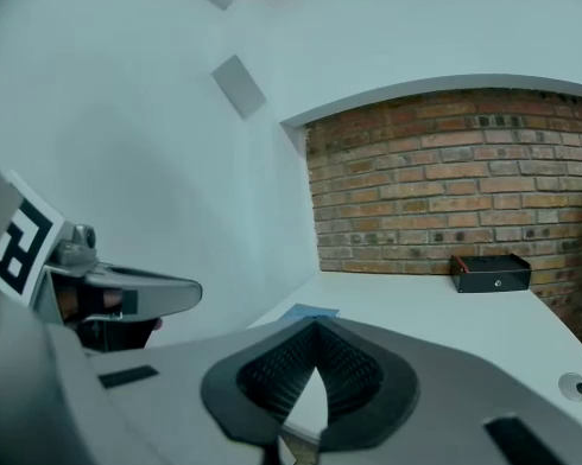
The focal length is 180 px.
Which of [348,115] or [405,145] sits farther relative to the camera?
[348,115]

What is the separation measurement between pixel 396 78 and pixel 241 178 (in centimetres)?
65.4

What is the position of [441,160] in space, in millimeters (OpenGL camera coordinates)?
(521, 258, -475)

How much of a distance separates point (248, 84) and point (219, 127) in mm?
198

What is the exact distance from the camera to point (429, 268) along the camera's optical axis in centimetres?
54.8

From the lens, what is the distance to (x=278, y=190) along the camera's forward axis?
66.2 cm

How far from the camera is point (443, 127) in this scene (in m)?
0.445

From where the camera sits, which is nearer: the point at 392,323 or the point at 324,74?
the point at 392,323

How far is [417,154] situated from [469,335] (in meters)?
0.590

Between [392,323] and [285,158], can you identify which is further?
[285,158]

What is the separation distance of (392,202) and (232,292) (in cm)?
68.9

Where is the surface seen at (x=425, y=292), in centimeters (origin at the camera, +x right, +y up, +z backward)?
(41.4, -19.3, -45.1)

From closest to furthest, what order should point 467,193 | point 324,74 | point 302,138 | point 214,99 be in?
point 467,193 < point 324,74 < point 214,99 < point 302,138

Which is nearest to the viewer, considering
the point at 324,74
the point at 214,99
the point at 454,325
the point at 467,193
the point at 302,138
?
the point at 454,325

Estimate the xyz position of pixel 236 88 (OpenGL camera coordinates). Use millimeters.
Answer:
(-229, 558, -590)

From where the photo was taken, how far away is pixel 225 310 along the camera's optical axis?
61.6 centimetres

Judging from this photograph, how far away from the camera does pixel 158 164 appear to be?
458mm

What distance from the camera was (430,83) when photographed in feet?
1.188

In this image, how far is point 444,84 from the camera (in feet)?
1.140

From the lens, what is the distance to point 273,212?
0.671m

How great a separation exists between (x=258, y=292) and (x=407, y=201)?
699 millimetres

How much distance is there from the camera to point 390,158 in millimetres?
582

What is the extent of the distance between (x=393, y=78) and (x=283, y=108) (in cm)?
42.2
